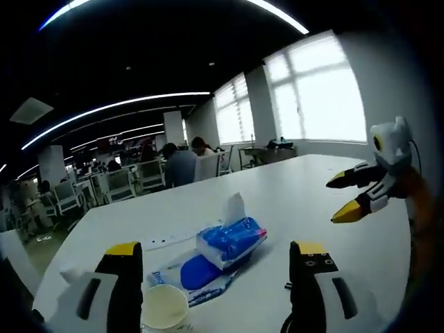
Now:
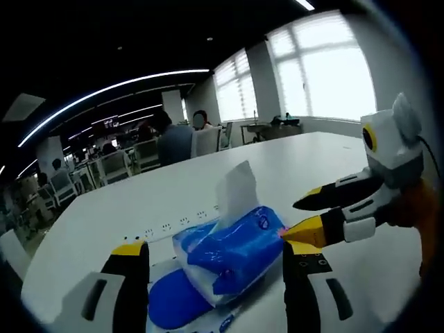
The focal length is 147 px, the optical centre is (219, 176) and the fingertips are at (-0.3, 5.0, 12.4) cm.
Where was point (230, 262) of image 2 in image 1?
[230, 242]
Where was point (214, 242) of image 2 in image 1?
[222, 233]
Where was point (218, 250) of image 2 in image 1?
[225, 236]
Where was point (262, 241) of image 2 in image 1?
[247, 234]
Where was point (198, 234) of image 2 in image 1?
[214, 230]
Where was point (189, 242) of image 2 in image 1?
[208, 234]
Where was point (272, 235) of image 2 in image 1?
[252, 231]
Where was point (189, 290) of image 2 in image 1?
[206, 265]
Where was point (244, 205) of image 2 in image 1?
[236, 217]
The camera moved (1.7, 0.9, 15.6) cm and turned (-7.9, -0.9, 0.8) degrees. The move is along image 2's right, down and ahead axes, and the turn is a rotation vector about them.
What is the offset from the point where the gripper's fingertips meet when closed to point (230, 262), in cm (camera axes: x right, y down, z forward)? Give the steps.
Same point in image 1: (230, 242)
Lens distortion: noticeable, but triangulation still works here
Corrected for the turn = (230, 242) rotated by (7.9, 0.9, -0.8) degrees = (232, 219)
Shift in y = 219 - 262 = -43 px
Pixels from centre = 219 - 176 = 43 px
Depth = (focal length * move down - pixels from centre * move ahead) / shift = (147 * 0.9 - 43 * 15.6) / (-43) = (132.3 - 670.8) / (-43) = -538.5 / (-43) = 12.5 cm
Right of the camera: about 1.0 cm
Down from the camera: about 8.3 cm
From the fingertips = (right, down, depth) - fingertips = (1.0, 8.3, 12.5) - (-0.3, 5.0, 12.4) = (1.3, 3.3, 0.1) cm
Would closing now pinch that exact spot? no
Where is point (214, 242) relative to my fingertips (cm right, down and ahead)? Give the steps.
Same point in image 1: (222, 233)
Lens distortion: small
Corrected for the turn = (222, 233) rotated by (7.9, 0.9, -0.8) degrees = (225, 211)
Shift in y = 211 - 242 = -31 px
Pixels from centre = 211 - 176 = 35 px
Depth = (focal length * move down - pixels from centre * move ahead) / shift = (147 * 0.9 - 35 * 15.6) / (-31) = (132.3 - 546) / (-31) = -413.7 / (-31) = 13.3 cm
Right of the camera: about -0.6 cm
Down from the camera: about 6.5 cm
From the fingertips = (right, down, depth) - fingertips = (-0.6, 6.5, 13.3) - (-0.3, 5.0, 12.4) = (-0.3, 1.5, 0.9) cm
Would closing now pinch that exact spot? maybe
